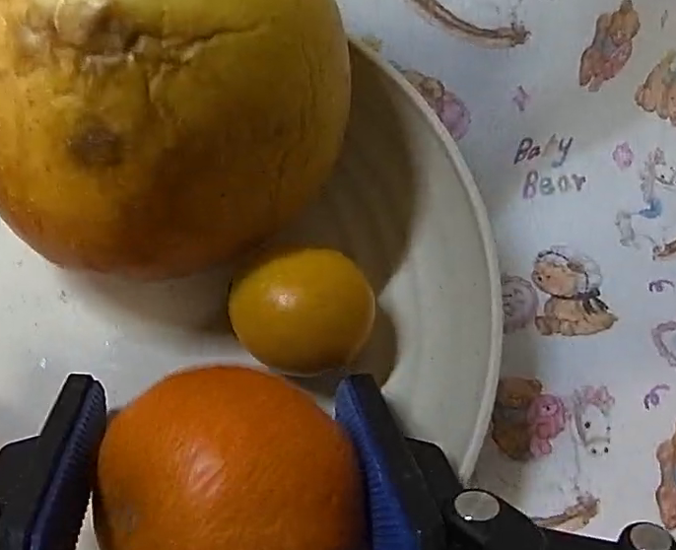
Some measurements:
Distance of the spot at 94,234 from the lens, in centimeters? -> Looks like 10.1cm.
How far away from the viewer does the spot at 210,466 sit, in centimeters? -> 8.5cm or so.
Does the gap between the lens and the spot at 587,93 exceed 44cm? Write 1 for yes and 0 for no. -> 0
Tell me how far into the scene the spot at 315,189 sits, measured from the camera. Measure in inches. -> Roughly 4.9in.
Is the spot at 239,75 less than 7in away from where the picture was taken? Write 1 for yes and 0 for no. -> 1
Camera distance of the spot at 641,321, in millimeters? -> About 176mm from the camera.
